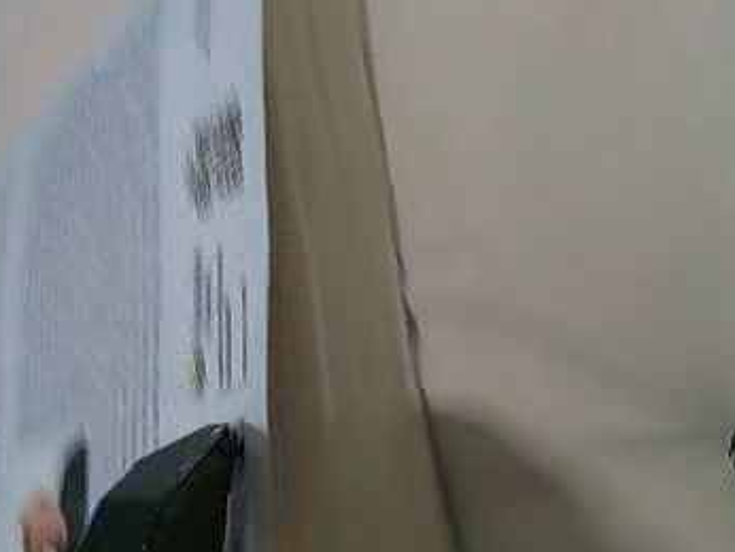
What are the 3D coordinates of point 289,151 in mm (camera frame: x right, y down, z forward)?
(-12, -19, 134)

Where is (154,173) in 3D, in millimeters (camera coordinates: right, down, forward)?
(-39, -19, 164)

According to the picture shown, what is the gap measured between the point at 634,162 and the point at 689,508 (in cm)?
4.5

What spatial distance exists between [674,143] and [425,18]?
0.174ft

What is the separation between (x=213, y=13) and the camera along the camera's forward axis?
15.5 cm

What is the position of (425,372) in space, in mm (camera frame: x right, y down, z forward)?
(9, 15, 133)

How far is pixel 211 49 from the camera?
0.15 m

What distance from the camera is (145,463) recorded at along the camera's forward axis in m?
0.10

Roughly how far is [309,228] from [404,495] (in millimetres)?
43

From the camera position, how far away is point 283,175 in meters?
0.13

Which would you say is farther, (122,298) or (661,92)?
(122,298)

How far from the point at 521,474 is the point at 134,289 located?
0.266ft

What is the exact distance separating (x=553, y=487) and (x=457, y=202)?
1.76 inches

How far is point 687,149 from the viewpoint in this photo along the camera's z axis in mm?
105

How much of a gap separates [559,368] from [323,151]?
0.05 meters

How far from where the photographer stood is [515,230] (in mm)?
124

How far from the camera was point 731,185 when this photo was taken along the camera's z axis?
10.1cm

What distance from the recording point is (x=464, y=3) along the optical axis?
13.7 centimetres

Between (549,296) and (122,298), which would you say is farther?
(122,298)

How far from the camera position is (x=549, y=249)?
0.12 m
